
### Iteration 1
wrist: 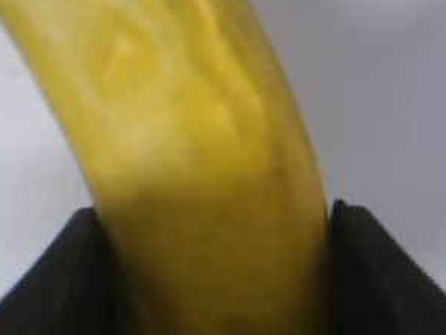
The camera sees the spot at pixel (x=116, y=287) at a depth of 11.0 cm.
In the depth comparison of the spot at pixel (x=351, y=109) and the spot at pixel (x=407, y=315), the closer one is the spot at pixel (x=407, y=315).
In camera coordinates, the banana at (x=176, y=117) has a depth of 9.5 cm.
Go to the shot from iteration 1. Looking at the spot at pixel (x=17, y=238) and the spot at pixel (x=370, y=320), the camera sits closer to the spot at pixel (x=370, y=320).

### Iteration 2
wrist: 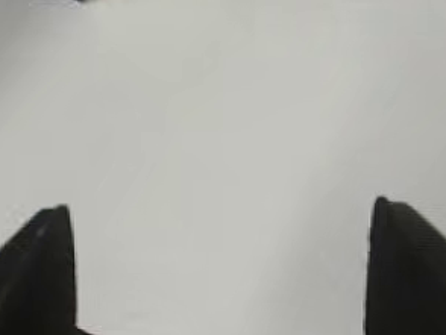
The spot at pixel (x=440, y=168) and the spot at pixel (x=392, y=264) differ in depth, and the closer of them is the spot at pixel (x=392, y=264).
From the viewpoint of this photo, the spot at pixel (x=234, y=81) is 38.7 cm away.
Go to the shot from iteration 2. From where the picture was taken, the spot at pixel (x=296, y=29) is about 39.6 cm away.
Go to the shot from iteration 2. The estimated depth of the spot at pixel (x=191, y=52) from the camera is 39.6 cm.
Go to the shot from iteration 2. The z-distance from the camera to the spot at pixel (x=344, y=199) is 36.0 cm.
